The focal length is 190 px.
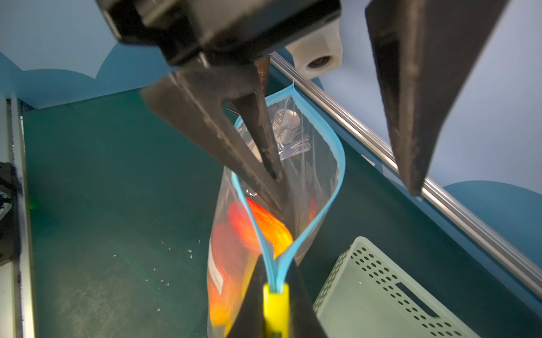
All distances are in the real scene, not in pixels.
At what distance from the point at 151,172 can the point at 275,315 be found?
0.468 metres

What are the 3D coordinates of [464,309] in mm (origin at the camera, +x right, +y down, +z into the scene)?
(384, 282, 379)

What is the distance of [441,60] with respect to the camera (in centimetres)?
5.2

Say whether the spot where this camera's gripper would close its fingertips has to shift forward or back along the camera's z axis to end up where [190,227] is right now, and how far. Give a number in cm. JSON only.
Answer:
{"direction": "forward", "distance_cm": 28.8}

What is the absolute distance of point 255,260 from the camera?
0.440ft

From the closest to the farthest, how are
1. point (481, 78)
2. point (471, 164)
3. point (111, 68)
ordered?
point (481, 78)
point (471, 164)
point (111, 68)

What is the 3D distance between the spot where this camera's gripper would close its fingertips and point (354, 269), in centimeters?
36.4

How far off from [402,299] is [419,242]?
0.171 meters

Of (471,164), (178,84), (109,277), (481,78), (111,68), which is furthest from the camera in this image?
(111,68)

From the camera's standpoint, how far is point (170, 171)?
44.9cm

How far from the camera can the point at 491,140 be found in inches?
14.55

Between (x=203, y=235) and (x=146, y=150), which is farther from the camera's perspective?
(x=146, y=150)

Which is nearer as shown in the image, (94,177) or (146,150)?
(94,177)

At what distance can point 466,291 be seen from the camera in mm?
401

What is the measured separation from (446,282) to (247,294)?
1.802 ft

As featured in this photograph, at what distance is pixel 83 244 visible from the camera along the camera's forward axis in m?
0.335

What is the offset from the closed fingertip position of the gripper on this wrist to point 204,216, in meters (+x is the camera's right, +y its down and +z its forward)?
(-0.142, 0.064, 0.306)

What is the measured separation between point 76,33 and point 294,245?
70.8cm

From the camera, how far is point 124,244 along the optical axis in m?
0.346

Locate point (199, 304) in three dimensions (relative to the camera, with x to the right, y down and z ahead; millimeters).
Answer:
(-119, 226, 313)

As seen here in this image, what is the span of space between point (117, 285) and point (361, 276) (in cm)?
43.4

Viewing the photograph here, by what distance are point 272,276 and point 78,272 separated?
0.418 meters

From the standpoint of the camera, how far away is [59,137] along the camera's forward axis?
45.0 centimetres

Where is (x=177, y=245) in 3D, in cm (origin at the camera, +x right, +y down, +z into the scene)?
(-17.7, 15.5, 36.0)

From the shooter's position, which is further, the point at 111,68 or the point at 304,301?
the point at 111,68

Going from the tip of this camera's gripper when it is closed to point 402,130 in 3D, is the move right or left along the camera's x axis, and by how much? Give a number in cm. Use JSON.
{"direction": "right", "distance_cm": 4.6}

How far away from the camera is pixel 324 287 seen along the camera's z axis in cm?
34.9
